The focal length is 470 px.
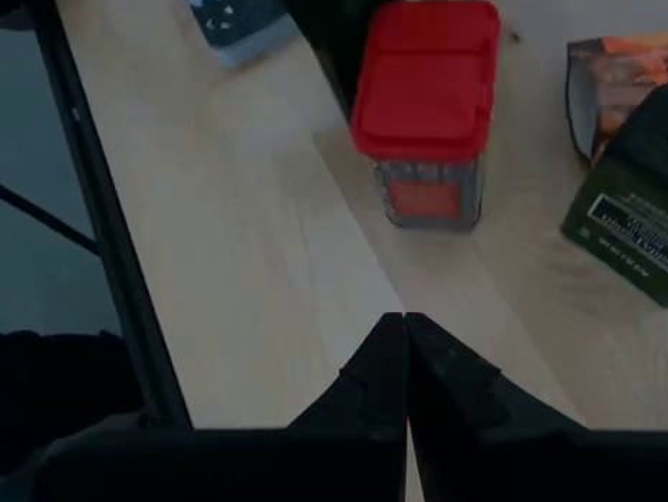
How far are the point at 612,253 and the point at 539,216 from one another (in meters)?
0.040

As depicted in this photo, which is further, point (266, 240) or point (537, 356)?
point (266, 240)

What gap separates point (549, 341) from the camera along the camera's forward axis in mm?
202

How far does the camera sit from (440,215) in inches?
8.38

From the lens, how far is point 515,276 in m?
0.214

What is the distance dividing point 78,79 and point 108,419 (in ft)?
0.749

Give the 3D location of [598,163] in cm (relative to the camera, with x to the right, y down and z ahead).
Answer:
(8.9, -3.0, 15.2)

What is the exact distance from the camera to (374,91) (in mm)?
170

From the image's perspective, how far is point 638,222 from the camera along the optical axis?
0.157m

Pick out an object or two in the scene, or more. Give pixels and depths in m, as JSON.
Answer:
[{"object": "red tin", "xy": [428, 112], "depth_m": 0.161}, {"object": "dark box", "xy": [667, 199], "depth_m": 0.137}]

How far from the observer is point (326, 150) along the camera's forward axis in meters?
0.261

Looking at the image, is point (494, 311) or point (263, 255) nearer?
point (494, 311)

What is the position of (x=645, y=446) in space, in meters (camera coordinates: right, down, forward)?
(0.023, 0.015, 0.033)

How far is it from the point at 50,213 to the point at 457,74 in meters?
0.267

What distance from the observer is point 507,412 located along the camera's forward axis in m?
0.060

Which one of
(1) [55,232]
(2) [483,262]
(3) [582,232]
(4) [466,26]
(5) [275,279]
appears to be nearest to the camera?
(4) [466,26]

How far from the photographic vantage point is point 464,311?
0.215 metres

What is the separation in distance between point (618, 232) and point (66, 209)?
304 millimetres
